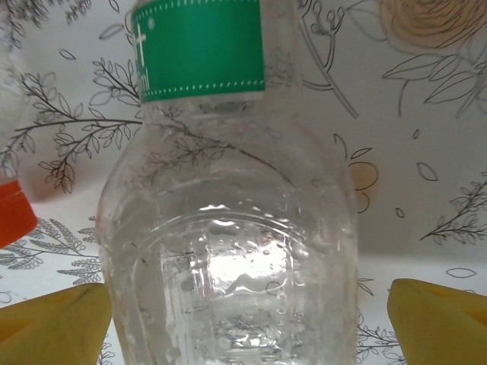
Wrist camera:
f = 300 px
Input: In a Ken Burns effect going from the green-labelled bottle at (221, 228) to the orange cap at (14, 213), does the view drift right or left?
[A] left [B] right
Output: A
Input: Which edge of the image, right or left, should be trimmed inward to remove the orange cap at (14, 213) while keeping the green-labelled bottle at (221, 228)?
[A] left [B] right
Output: A
